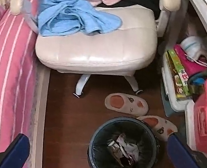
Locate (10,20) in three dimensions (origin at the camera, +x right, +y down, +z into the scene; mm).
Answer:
(-495, -347, 779)

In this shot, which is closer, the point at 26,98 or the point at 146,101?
the point at 26,98

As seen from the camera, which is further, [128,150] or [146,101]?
[146,101]

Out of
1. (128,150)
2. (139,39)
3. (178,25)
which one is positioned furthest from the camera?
(128,150)

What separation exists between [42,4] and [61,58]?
12.44 inches

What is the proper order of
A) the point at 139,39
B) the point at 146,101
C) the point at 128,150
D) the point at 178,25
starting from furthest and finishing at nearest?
1. the point at 146,101
2. the point at 128,150
3. the point at 178,25
4. the point at 139,39

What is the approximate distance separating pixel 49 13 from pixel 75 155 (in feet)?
2.520

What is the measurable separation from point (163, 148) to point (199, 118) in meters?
0.428

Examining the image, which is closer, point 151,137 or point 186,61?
point 151,137

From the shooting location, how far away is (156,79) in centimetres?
108.0

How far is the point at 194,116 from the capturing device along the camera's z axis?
0.613 meters

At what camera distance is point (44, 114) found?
0.859 m

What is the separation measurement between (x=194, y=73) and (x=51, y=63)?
1.879 ft

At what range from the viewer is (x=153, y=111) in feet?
3.242

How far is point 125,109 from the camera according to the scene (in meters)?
0.950

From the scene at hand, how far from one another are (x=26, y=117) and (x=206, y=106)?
69.6cm

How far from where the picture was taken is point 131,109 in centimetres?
94.9

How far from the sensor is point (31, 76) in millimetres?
751

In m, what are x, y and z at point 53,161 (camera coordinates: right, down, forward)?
(-0.294, 0.460, 0.915)

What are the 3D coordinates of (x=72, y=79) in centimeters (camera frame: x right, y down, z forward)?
(-20.9, -2.9, 114.4)

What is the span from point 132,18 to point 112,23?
94mm

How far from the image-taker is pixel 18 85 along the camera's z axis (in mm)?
651

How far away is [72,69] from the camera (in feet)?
2.162
